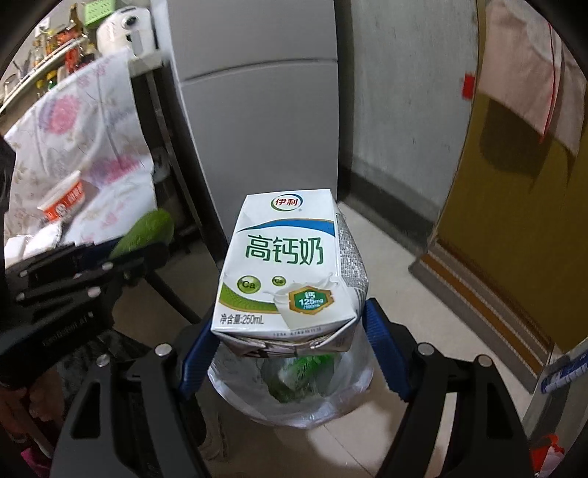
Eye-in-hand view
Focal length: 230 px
* **depth at the surface at 259,347:** 9.5 centimetres
* **the surface at 399,239 z distance from camera:** 81.5 centimetres
* **which farther the surface at 271,108 or the surface at 286,335:** the surface at 271,108
* **camera distance the surface at 327,153 minus the surface at 461,156:** 30.3 centimetres
